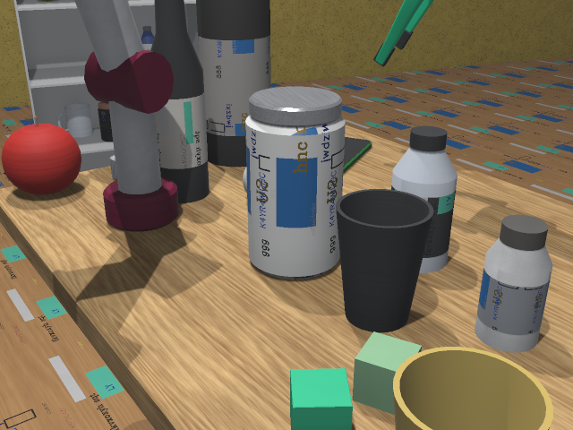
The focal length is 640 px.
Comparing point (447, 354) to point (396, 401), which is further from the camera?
point (447, 354)

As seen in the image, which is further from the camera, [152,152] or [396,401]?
[152,152]

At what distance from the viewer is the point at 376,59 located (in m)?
0.680

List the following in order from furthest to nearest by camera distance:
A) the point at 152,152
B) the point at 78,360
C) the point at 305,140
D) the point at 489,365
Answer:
the point at 78,360 → the point at 152,152 → the point at 305,140 → the point at 489,365

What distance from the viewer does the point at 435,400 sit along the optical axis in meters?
0.323

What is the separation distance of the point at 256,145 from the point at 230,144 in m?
0.288

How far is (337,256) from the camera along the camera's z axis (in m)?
0.560

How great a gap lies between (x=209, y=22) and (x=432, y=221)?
1.206 feet

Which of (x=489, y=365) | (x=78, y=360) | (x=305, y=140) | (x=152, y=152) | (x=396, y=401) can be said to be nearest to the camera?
(x=396, y=401)

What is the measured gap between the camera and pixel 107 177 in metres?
0.763

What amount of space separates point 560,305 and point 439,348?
9.52 inches

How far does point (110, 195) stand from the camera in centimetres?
62.4

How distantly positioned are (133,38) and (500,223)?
39.9 centimetres

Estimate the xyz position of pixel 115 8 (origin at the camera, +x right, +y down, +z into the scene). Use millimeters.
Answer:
(-146, -176, 543)

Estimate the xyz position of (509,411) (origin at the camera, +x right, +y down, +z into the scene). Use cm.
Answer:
(10.8, 9.5, 30.8)

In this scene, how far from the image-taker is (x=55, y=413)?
1.370 meters

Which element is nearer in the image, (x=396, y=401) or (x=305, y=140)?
(x=396, y=401)

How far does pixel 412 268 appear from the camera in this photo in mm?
452

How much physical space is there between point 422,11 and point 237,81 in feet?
0.733

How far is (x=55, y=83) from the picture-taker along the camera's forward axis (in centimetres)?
207.5

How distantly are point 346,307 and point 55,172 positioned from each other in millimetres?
371

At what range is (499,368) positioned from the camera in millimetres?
309

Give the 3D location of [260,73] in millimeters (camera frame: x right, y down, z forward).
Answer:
(-31, -169, 765)
